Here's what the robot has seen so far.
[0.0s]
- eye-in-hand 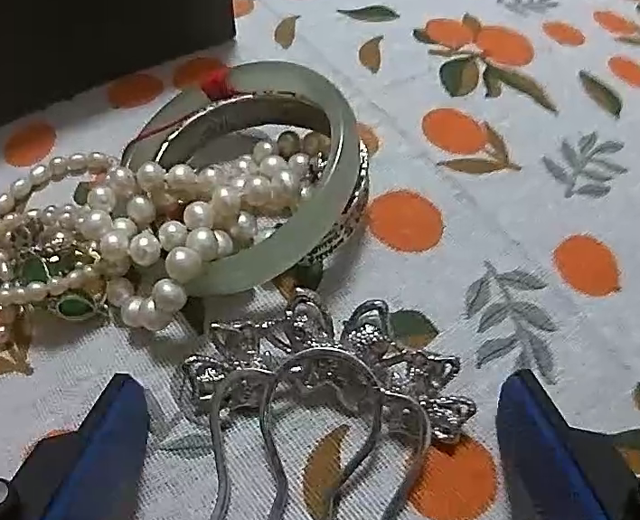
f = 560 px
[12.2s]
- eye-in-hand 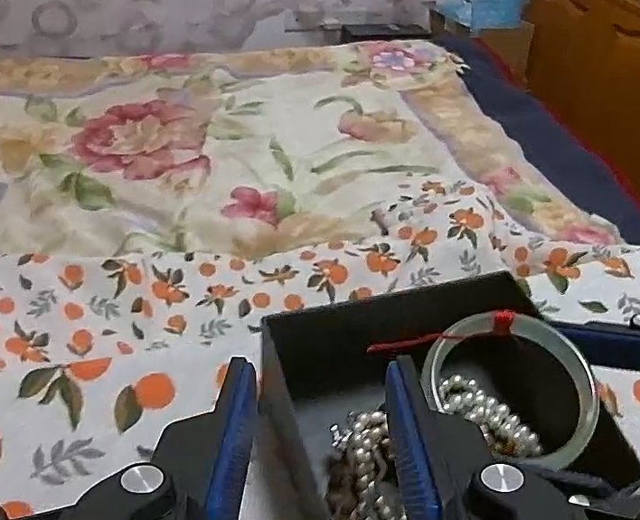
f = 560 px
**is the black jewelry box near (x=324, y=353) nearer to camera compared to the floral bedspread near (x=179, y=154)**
yep

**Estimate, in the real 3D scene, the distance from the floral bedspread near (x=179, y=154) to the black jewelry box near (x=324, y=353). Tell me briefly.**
Straight line: 0.759 m.

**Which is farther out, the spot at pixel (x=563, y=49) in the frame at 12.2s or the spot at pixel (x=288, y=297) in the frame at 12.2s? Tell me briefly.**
the spot at pixel (x=563, y=49) in the frame at 12.2s

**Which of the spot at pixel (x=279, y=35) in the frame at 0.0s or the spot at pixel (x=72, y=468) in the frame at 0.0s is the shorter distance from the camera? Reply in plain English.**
Should be the spot at pixel (x=72, y=468) in the frame at 0.0s.

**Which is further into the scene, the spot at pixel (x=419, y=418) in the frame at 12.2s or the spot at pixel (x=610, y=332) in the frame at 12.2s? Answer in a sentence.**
The spot at pixel (x=610, y=332) in the frame at 12.2s sits farther back.

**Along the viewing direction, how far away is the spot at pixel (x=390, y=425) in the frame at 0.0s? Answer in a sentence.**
The depth is 0.121 m.

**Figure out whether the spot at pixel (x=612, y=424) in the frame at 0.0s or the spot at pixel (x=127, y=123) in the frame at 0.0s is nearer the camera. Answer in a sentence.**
The spot at pixel (x=612, y=424) in the frame at 0.0s is closest.

